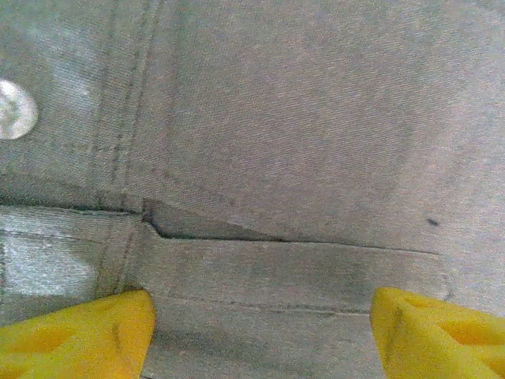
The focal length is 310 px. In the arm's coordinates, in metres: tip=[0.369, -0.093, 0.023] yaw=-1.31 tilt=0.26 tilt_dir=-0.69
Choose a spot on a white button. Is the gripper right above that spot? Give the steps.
White button: pixel (18, 106)
Where the gripper would land: (256, 299)
Error right in the image ≈ -0.053 m
Error up in the image ≈ 0.060 m
Image right, in the arm's axes = (cos(yaw), sin(yaw)) = (cos(-1.31), sin(-1.31)) = (0.258, -0.966)
Image up, in the arm's axes = (-sin(yaw), cos(yaw)) = (0.966, 0.258)
Move = error right × image right + error up × image up = -0.053 × (0.258, -0.966) + 0.060 × (0.966, 0.258) = (0.044, 0.067) m
Goal = tip + move = (0.369, -0.093) + (0.044, 0.067) = (0.413, -0.026) m
Length of the move = √(0.044² + 0.067²) = 0.080 m
Lined up (within 0.02 m)? 0.080 ≥ 0.02, so no
